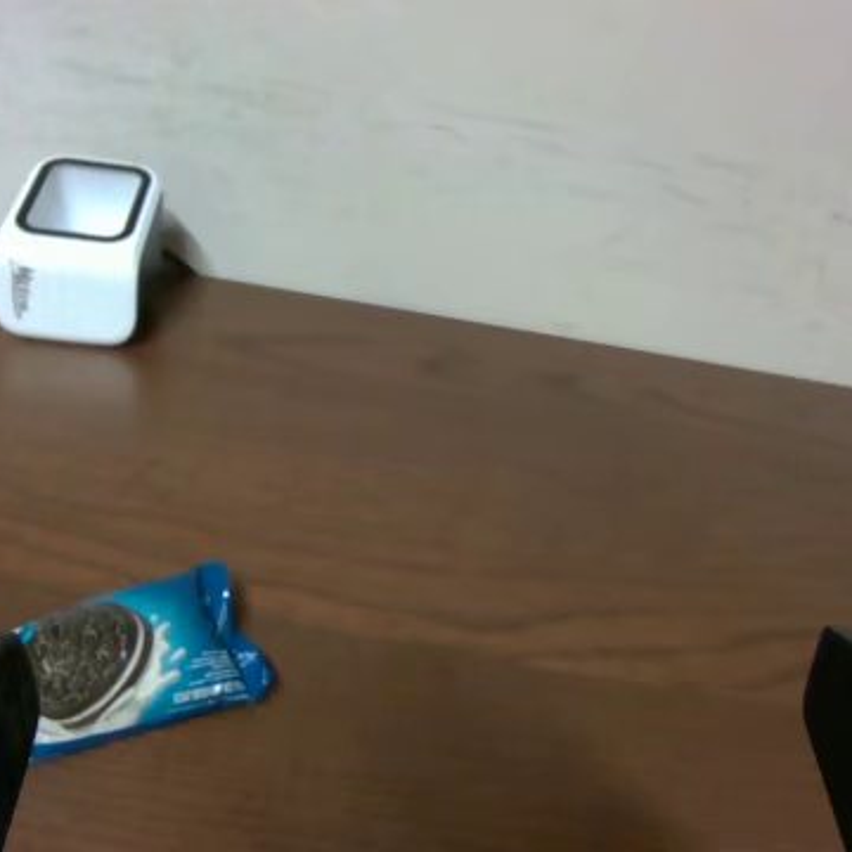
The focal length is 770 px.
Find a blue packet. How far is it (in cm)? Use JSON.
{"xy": [145, 661], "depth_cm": 25.6}
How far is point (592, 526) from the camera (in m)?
0.407
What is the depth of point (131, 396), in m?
0.446
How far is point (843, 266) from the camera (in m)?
0.575
